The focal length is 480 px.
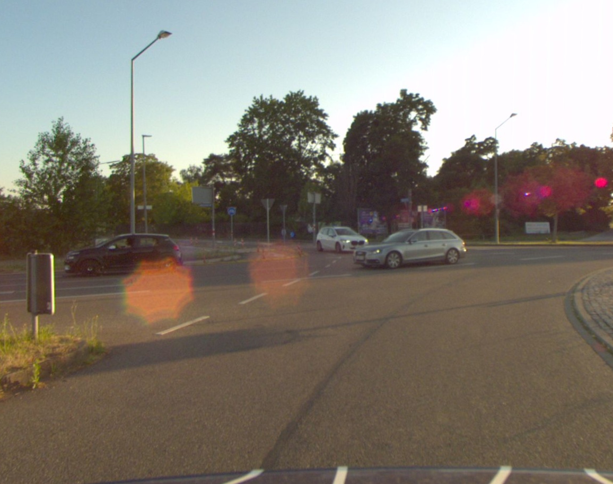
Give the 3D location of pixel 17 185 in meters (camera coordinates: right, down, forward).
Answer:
(-15.20, -3.02, 26.93)

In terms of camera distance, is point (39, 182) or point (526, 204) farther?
point (526, 204)

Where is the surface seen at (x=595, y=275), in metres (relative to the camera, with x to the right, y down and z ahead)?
(8.61, 0.99, 13.68)

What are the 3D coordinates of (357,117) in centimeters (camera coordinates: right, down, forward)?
(616, -1448, 5544)

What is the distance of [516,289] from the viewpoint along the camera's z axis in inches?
445

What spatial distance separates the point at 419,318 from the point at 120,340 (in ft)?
15.8

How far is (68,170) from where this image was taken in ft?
97.9

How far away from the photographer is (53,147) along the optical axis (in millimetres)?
27838

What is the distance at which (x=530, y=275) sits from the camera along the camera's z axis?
14.1m

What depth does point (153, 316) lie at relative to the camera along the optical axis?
377 inches

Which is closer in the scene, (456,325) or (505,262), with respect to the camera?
(456,325)

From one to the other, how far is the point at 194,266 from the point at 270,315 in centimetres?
1305

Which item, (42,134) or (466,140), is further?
(466,140)

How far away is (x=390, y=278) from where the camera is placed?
1468 cm

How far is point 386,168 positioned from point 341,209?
6691 millimetres

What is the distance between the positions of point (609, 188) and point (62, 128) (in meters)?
41.5

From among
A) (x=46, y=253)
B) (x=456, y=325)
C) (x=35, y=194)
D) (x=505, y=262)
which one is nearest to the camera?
(x=456, y=325)

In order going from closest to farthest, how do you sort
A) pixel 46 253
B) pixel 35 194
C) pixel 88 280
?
pixel 88 280, pixel 35 194, pixel 46 253

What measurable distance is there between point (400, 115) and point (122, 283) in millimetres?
39385

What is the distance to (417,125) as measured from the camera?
1893 inches

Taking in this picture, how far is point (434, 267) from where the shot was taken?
58.1 ft

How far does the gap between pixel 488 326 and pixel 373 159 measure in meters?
45.8

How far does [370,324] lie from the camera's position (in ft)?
26.4
